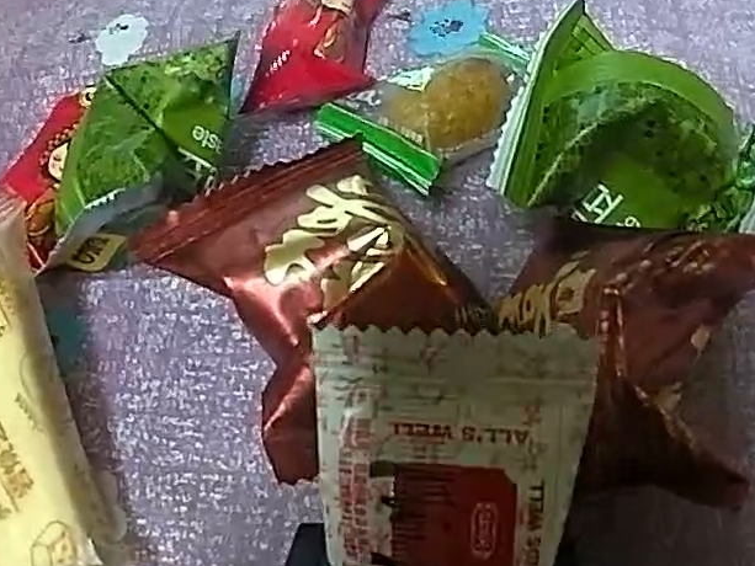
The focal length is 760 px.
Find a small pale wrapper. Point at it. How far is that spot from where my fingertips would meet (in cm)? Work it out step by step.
Where the fingertips would meet: at (438, 558), depth ≈ 12.9 cm
Small pale wrapper: at (451, 438), depth ≈ 9.1 cm
Ahead = object depth - fingertip depth = 9.1 - 12.9 = -3.8 cm
Right of the fingertips ≈ 0.1 cm
Down from the fingertips ≈ -2.6 cm
Distance = √(ahead² + right² + down²) = √((-3.8)² + 0.1² + (-2.6)²) = 4.6 cm
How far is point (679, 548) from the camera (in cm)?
12.2
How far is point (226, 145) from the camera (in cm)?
17.1
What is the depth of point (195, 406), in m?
0.146
